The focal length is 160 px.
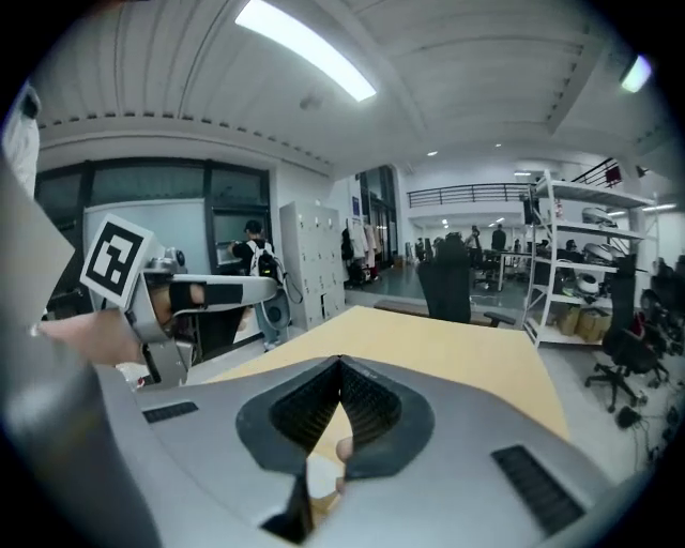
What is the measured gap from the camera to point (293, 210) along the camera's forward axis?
197.2 cm

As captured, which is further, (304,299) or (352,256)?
(352,256)

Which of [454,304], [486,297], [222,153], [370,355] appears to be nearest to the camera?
[370,355]

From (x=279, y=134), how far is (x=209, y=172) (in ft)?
3.652

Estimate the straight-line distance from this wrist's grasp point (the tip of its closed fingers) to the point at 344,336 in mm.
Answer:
685

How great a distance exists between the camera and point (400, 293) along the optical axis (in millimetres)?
3033

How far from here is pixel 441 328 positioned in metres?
0.730

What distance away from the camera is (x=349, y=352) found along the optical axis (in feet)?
2.057

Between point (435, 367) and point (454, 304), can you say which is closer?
point (435, 367)

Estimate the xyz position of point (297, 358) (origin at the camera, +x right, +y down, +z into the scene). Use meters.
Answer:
(-0.178, 0.337, 0.598)

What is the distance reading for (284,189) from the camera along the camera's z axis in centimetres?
222.3

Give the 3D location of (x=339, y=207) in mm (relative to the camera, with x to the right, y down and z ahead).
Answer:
(-31, -1411, 3257)

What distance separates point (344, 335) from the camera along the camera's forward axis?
29.77 inches

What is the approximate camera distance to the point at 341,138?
2004mm

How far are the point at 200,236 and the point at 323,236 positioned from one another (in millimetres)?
1713

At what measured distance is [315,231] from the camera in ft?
7.295

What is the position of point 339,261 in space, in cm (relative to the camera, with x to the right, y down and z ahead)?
(-2.5, -20.8, 267.8)

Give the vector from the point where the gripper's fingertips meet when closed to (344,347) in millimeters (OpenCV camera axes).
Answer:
(19, 264, 559)

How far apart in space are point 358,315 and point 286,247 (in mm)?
1619

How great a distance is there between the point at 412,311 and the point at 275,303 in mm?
1899

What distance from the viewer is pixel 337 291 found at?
105.55 inches

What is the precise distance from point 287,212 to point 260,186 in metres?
0.875

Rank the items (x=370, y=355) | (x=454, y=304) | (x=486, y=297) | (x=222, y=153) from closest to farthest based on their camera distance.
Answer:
(x=370, y=355) → (x=454, y=304) → (x=222, y=153) → (x=486, y=297)

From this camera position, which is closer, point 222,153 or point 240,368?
point 240,368

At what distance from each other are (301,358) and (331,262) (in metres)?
1.991

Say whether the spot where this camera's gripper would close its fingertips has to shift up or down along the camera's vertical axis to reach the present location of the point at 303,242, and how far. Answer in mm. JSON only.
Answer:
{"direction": "up", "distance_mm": 470}

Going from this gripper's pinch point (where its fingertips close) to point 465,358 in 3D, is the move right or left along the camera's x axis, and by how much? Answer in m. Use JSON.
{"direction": "right", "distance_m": 0.483}
